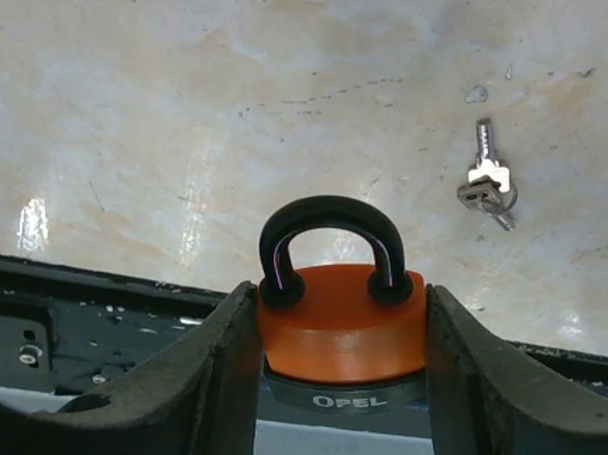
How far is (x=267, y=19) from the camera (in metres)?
0.200

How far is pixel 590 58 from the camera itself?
0.205 metres

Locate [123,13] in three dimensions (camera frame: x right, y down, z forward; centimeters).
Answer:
(-6.4, -7.7, 20.1)

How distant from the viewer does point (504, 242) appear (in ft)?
0.940

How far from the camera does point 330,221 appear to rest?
0.115 meters

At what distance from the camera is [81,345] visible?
36.3 cm

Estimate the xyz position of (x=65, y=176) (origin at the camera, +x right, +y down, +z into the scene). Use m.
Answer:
(-0.109, -0.023, 0.261)

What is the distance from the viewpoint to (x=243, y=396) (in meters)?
0.113

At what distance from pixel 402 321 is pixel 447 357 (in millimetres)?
24

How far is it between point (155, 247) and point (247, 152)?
0.084m

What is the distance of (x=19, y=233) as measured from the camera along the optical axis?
0.291m

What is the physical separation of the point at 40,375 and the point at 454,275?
0.278 m

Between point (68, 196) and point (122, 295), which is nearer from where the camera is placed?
point (68, 196)

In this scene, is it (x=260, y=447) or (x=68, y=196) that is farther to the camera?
(x=260, y=447)

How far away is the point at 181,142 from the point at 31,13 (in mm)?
72

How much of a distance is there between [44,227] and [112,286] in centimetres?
5.7

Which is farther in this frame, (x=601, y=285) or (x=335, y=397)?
(x=601, y=285)

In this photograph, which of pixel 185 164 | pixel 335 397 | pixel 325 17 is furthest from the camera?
pixel 185 164

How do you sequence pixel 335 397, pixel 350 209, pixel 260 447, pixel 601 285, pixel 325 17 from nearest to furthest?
1. pixel 350 209
2. pixel 335 397
3. pixel 325 17
4. pixel 601 285
5. pixel 260 447

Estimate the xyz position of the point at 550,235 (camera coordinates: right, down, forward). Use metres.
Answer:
(0.130, 0.005, 0.282)

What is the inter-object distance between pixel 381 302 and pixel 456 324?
25 mm

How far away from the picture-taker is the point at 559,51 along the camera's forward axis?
204mm

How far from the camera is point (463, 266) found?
302mm
